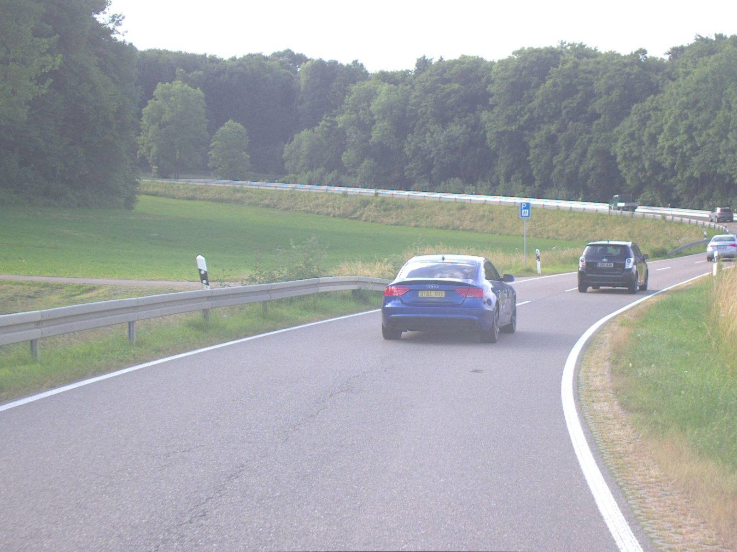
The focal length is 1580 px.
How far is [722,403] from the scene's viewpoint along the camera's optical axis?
14.7 meters

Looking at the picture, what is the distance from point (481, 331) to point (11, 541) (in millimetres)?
16562

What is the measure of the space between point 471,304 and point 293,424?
410 inches

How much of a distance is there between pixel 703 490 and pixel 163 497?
349 centimetres

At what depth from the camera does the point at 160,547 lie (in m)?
7.82

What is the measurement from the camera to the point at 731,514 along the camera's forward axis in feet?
29.7

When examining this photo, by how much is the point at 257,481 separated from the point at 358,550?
2.26m

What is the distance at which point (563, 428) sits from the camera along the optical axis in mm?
13755

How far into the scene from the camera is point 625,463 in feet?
38.3

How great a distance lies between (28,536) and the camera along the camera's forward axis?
26.5ft

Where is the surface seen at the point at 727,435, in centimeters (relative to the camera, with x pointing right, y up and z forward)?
(288, -128, 1265)

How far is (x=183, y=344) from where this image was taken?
71.5 ft

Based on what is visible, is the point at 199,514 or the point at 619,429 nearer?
the point at 199,514

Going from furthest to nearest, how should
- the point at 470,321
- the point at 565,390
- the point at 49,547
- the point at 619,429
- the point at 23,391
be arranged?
1. the point at 470,321
2. the point at 565,390
3. the point at 23,391
4. the point at 619,429
5. the point at 49,547

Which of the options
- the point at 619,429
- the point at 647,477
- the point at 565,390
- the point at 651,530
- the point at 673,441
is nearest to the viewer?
the point at 651,530

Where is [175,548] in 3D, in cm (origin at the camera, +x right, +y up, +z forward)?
(-95, -134, 781)

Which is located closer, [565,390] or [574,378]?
[565,390]

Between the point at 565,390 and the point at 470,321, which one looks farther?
the point at 470,321

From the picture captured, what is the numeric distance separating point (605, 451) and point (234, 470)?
325cm

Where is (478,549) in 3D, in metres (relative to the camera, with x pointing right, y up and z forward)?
(0.56, -1.39, 8.06)

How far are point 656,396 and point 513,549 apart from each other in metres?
8.70

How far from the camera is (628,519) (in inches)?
359

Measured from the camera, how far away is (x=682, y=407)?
14.8m
